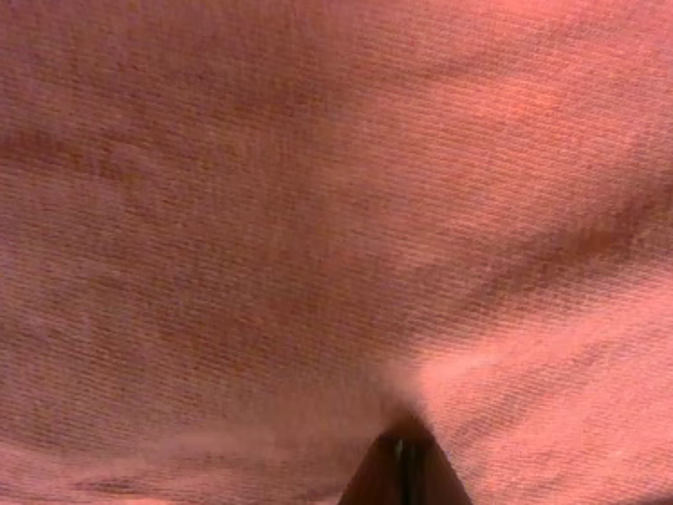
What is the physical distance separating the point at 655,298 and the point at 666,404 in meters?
0.02

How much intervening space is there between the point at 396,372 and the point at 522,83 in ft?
0.14

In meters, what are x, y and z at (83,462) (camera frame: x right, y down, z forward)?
(-0.039, 0.033, 0.095)

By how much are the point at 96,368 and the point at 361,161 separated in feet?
0.16

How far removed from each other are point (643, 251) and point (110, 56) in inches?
2.93

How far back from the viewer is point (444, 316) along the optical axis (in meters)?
0.08

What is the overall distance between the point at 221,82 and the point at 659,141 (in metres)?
0.06

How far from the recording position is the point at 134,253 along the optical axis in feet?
0.27

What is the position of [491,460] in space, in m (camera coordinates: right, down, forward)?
(0.025, 0.034, 0.092)

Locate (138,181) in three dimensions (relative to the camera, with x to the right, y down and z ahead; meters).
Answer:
(-0.026, -0.009, 0.080)

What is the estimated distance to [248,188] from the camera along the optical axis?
0.261ft

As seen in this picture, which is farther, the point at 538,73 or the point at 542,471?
the point at 542,471

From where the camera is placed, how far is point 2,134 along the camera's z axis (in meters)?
0.08

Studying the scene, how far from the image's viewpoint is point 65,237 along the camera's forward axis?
0.08 meters

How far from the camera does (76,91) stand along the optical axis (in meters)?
0.08

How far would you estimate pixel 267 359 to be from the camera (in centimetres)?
8.7

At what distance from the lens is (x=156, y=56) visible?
0.245ft

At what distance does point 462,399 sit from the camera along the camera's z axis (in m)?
0.09
